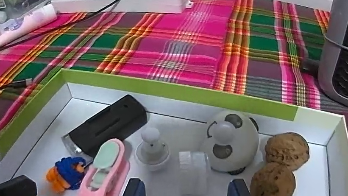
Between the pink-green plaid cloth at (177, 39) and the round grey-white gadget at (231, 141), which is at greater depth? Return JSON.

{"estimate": "pink-green plaid cloth"}

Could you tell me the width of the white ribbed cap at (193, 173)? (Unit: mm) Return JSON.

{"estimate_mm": 16}

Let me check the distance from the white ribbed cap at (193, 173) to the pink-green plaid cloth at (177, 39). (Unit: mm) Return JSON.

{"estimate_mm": 206}

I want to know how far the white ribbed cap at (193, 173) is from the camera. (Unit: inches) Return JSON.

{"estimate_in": 5.9}

